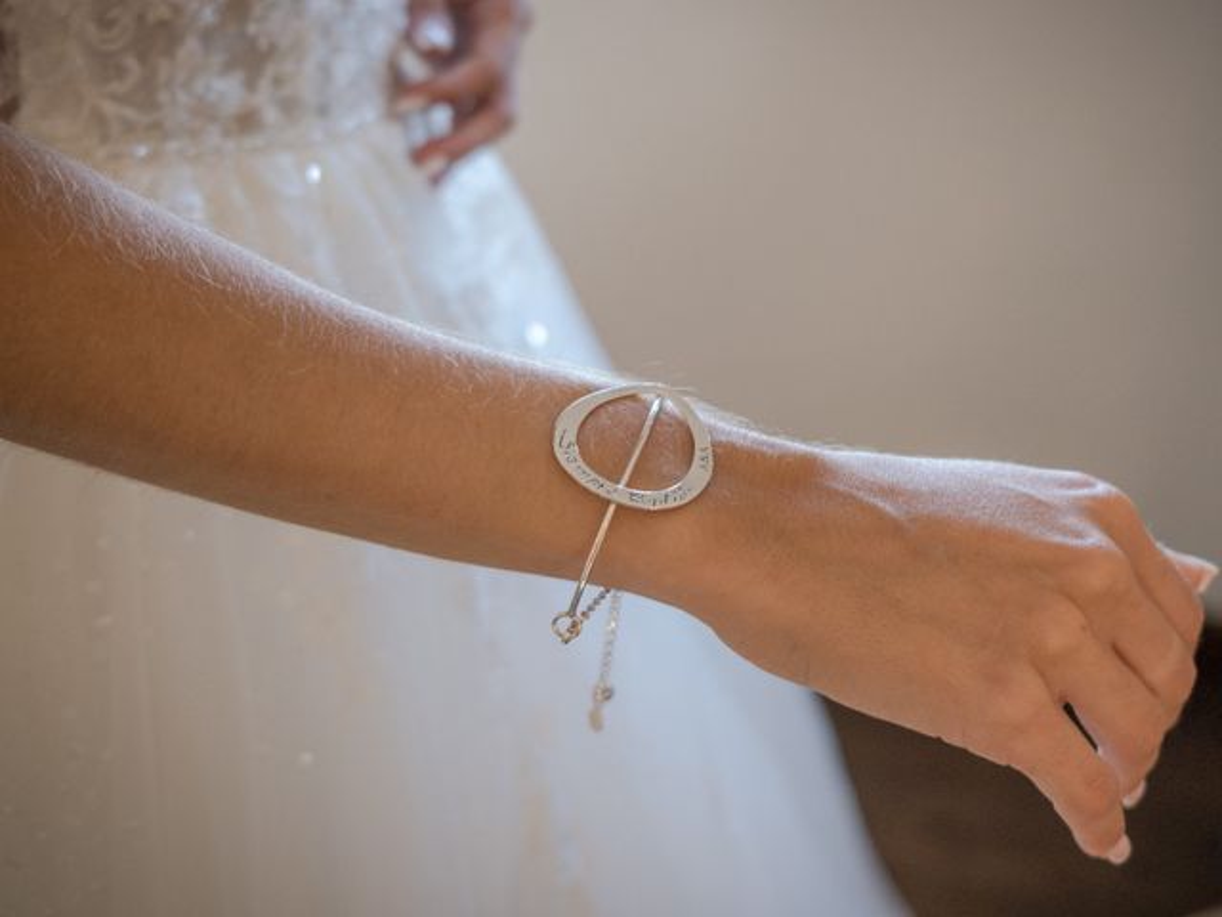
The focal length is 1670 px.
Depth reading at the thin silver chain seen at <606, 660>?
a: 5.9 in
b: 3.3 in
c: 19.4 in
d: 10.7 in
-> c: 19.4 in
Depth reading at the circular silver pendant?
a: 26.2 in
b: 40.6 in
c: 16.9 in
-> c: 16.9 in
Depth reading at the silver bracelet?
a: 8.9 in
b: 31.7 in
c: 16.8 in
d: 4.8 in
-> c: 16.8 in
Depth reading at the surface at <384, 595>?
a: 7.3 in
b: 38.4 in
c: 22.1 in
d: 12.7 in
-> c: 22.1 in
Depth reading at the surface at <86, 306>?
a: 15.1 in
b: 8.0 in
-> a: 15.1 in
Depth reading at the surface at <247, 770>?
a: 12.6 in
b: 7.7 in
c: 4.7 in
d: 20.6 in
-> d: 20.6 in
